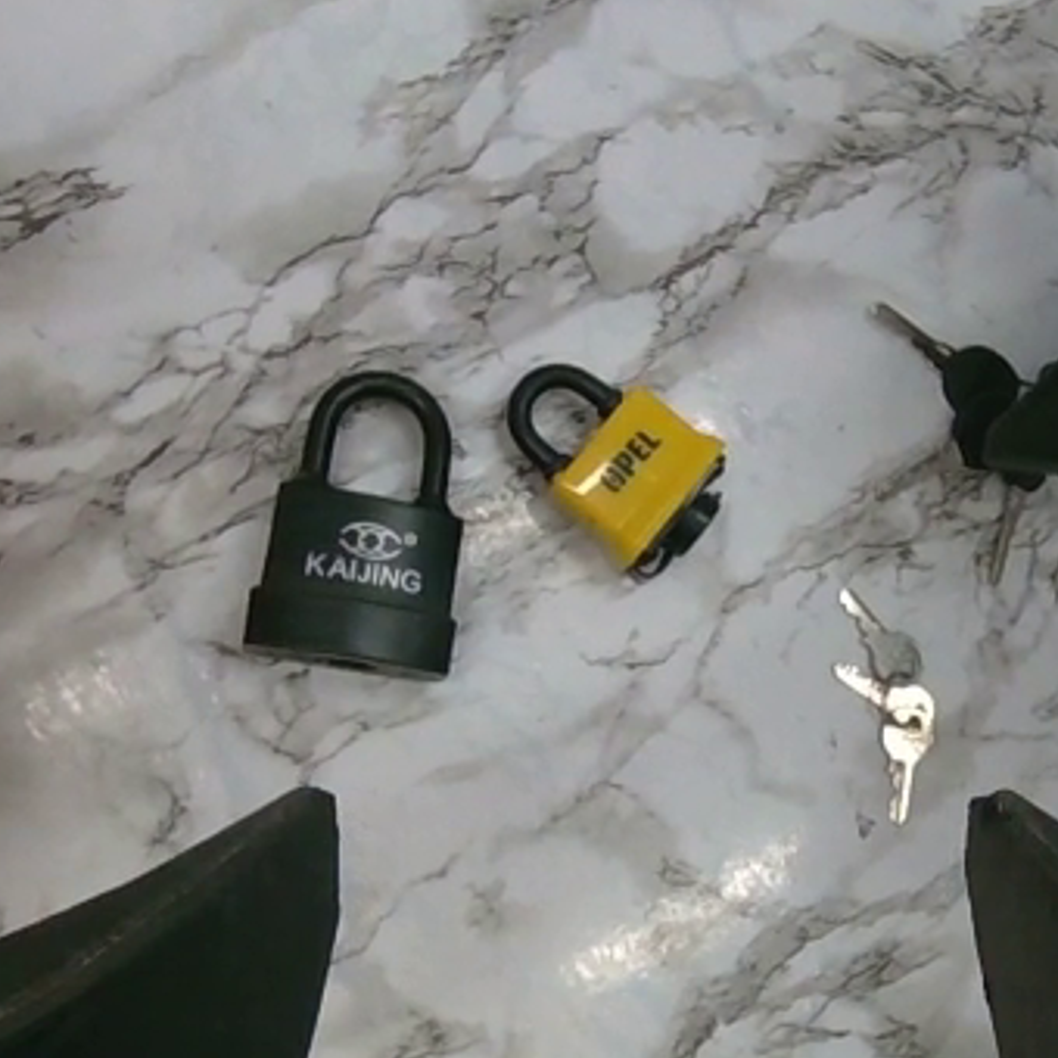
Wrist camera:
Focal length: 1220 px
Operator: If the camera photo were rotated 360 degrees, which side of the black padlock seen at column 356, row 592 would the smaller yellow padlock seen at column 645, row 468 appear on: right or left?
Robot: Right
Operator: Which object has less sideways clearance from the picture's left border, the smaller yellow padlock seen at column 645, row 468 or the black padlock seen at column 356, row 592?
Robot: The black padlock
